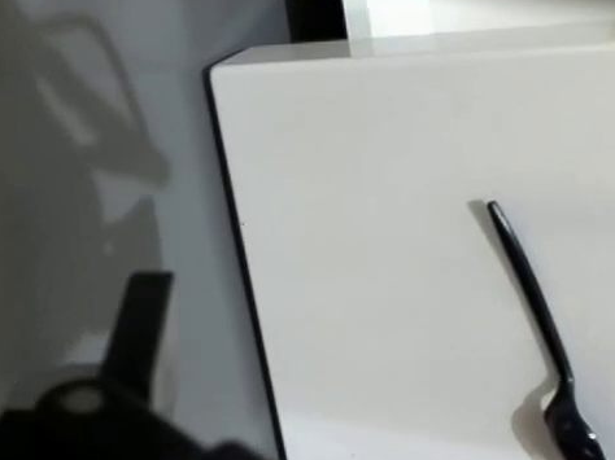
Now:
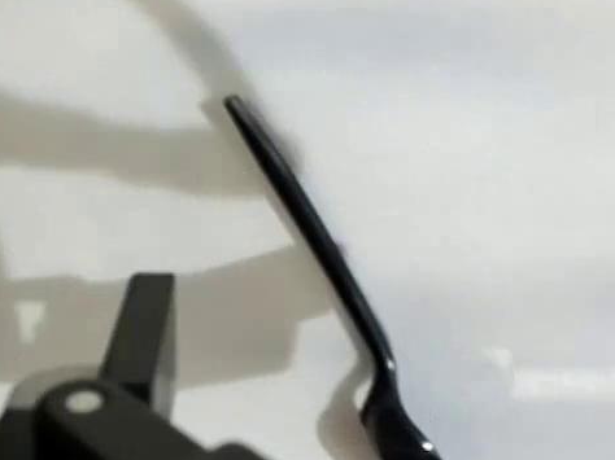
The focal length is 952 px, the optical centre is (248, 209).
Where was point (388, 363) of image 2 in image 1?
[568, 379]
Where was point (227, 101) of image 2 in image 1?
[489, 204]
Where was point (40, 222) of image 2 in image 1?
[343, 262]
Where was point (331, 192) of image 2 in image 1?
[547, 267]
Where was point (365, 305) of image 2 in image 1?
[557, 338]
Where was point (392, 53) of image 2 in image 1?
[600, 189]
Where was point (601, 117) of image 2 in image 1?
out of view
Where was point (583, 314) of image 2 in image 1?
out of view
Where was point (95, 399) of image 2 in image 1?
on the gripper
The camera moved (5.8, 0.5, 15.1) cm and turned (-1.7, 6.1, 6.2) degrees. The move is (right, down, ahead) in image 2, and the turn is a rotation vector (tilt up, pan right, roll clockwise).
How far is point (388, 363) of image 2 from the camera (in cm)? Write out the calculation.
In image 1: (568, 379)
Lens distortion: small
With the camera's turn undone = (568, 379) rotated by (1.7, -6.1, -6.2) degrees = (472, 316)
Disparity in x = 472 - 388 = 84 px
Pixels from centre = 472 - 248 = 224 px
Depth = (focal length * move right - pixels from centre * move ahead) / disparity = (952 * 5.8 - 224 * 15.1) / 84 = (5521.6 - 3382.4) / 84 = 2139.2 / 84 = 25.5 cm
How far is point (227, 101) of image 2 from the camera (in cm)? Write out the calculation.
In image 1: (489, 204)
Lens distortion: small
With the camera's turn undone = (489, 204) rotated by (1.7, -6.1, -6.2) degrees = (381, 156)
Disparity in x = 381 - 227 = 154 px
Pixels from centre = 381 - 248 = 133 px
Depth = (focal length * move right - pixels from centre * move ahead) / disparity = (952 * 5.8 - 133 * 15.1) / 154 = (5521.6 - 2008.3) / 154 = 3513.3 / 154 = 22.8 cm
